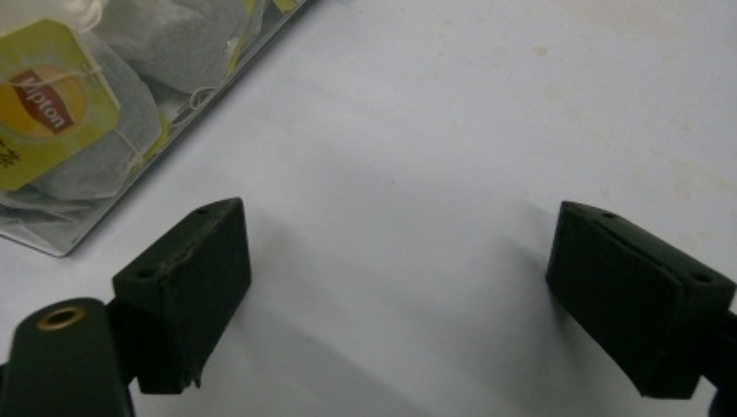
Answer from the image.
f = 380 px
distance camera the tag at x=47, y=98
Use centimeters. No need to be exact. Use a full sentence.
In this image, the depth of the tag at x=47, y=98 is roughly 8 cm.

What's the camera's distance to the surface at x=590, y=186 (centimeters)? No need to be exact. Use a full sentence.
The depth of the surface at x=590, y=186 is 12 cm.

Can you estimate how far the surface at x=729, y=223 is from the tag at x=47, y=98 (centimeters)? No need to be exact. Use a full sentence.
The distance separating the tag at x=47, y=98 and the surface at x=729, y=223 is roughly 18 cm.

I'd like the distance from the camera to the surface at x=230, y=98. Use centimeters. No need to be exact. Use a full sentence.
Looking through the camera, the surface at x=230, y=98 is about 13 cm away.

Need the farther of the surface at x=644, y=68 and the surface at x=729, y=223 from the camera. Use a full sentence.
Of the two, the surface at x=644, y=68 and the surface at x=729, y=223, the farther is the surface at x=644, y=68.

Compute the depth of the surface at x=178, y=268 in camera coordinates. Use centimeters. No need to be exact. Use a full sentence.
The surface at x=178, y=268 is at a depth of 6 cm.

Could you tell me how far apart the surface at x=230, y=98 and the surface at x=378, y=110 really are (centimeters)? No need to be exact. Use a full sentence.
The Euclidean distance from the surface at x=230, y=98 to the surface at x=378, y=110 measures 5 cm.

